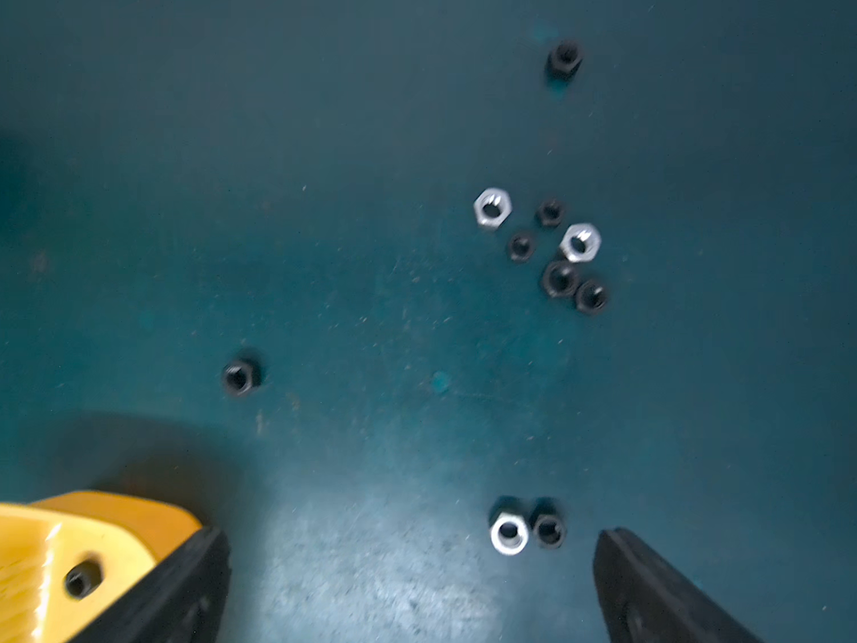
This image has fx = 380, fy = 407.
Question: Tell me the along-axis distance from the gripper's tips to the silver nut seen at (493, 203). (Unit: millimetres) Digits only.
Answer: 236

Question: In the end effector frame, what up/down move lines me up with the silver nut seen at (493, 203) in millimetres? Digits only. Use signs: + is up.
Answer: 43

Question: how far is the hand from the paired black nut seen at (565, 58) at the finger tips
(Unit: millimetres) Digits only.
Answer: 335

Question: Is the silver nut seen at (493, 203) on the gripper's right or left side?
Answer: right

